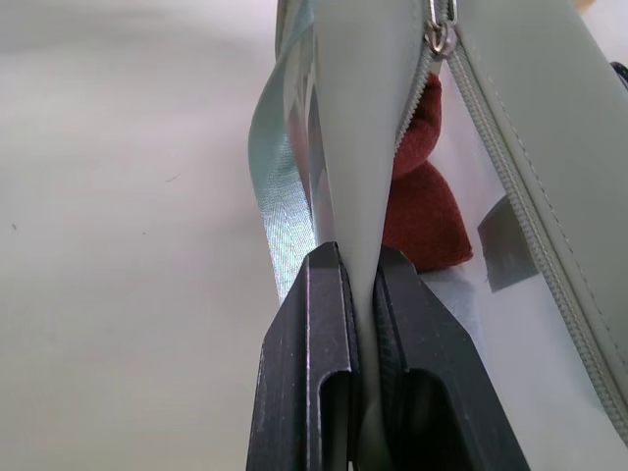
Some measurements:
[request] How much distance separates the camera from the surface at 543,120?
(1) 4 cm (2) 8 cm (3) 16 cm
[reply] 2
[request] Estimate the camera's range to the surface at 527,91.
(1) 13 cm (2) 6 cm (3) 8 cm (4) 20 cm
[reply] 3
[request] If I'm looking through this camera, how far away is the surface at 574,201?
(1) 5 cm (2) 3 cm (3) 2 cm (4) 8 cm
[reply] 4
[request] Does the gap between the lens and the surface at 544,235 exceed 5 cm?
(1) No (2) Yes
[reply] 2
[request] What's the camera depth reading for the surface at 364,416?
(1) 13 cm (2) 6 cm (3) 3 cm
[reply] 2
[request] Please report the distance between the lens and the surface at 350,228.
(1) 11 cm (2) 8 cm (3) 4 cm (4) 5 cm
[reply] 2
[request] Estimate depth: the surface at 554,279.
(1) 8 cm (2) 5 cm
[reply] 1
